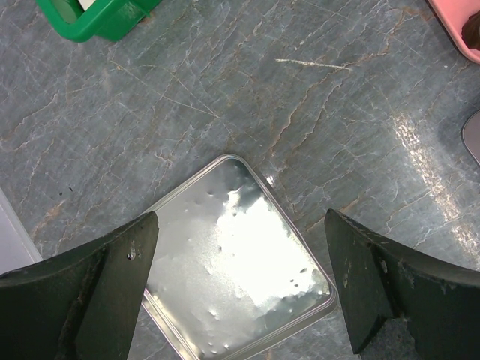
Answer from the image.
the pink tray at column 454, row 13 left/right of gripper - right
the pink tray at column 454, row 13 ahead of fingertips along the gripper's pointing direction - 172 mm
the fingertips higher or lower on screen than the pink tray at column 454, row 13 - lower
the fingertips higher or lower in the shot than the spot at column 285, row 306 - higher
